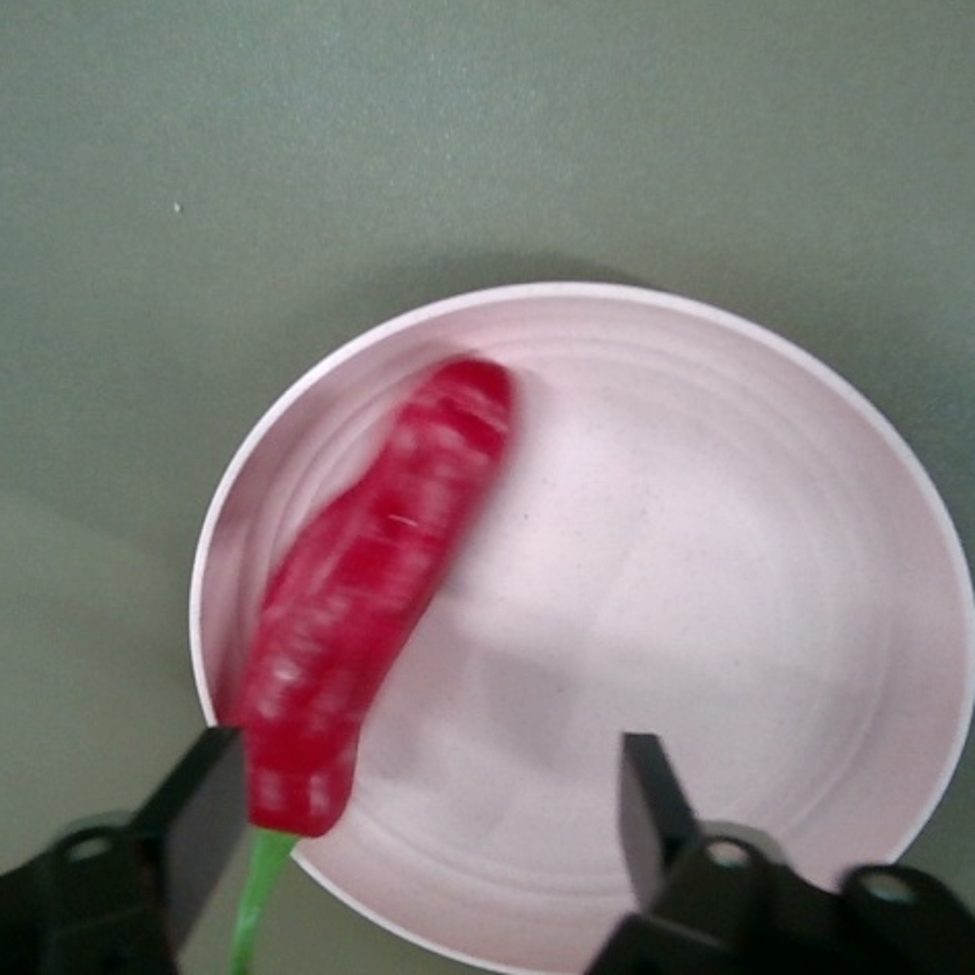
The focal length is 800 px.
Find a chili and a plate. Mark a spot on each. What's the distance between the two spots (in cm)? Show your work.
Chili: at (369, 593), depth ~ 19.9 cm
Plate: at (743, 605), depth ~ 21.3 cm
Gap in the image plane ~ 9.8 cm
Depth gap = 21.3 - 19.9 = 1.4 cm
Distance = sqrt(gap in the image plane**2 + depth gap**2) = sqrt(9.8**2 + 1.4**2) = 9.9 cm
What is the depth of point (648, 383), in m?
0.20
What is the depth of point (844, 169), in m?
0.19
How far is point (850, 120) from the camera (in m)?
0.18
